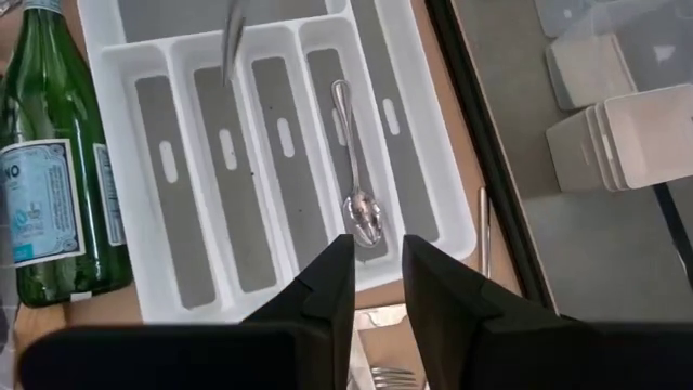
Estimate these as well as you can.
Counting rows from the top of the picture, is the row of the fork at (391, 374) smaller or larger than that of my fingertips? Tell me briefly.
The row number is larger for the fork at (391, 374).
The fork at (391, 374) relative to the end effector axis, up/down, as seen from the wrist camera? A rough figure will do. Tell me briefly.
25 centimetres down in the wrist view.
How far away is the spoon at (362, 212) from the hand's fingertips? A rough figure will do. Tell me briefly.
approx 24 centimetres
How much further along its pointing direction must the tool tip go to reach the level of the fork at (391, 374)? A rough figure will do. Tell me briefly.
It's 18 centimetres.
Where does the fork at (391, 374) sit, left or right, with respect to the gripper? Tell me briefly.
Easy: right.
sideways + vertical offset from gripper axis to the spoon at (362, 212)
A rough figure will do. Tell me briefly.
Shift 1 centimetre right and 9 centimetres down.
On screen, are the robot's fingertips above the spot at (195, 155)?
No.
